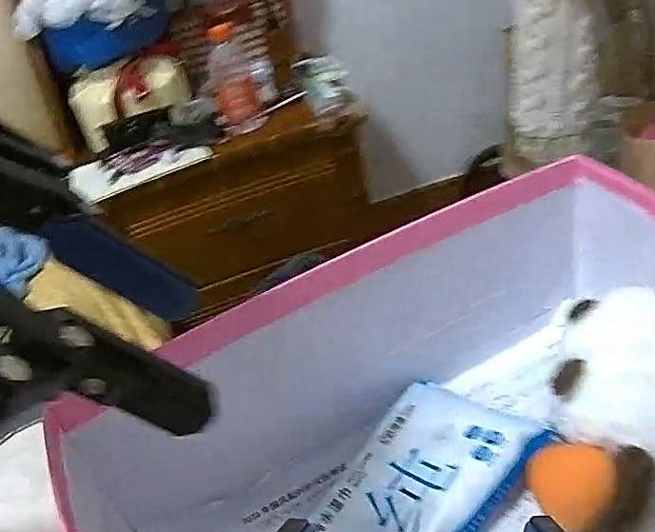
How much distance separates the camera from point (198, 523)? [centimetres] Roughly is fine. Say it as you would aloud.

Thirty-four centimetres.

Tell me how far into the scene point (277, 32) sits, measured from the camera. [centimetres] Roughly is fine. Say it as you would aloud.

One hundred fifteen centimetres.

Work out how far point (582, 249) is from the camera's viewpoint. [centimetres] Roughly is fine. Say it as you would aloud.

Thirty-eight centimetres.

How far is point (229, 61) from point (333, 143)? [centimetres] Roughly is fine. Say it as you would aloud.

Twenty-one centimetres.

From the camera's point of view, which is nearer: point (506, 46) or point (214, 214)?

Point (214, 214).

